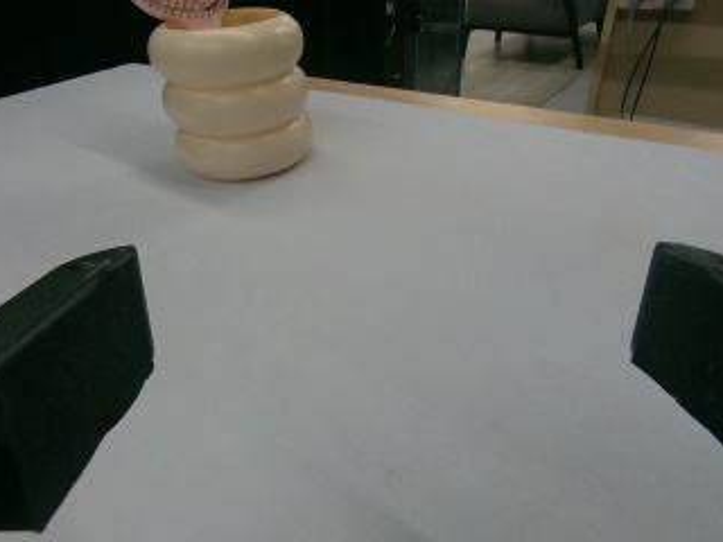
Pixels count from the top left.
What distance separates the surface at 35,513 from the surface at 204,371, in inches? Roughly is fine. 6 in
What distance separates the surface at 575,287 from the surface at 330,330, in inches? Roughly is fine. 5 in
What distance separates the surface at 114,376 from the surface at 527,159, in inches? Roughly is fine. 13 in
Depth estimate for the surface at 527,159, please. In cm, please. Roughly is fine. 36 cm
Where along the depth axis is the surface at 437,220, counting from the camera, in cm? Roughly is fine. 29 cm
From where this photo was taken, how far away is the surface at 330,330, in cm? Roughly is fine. 22 cm
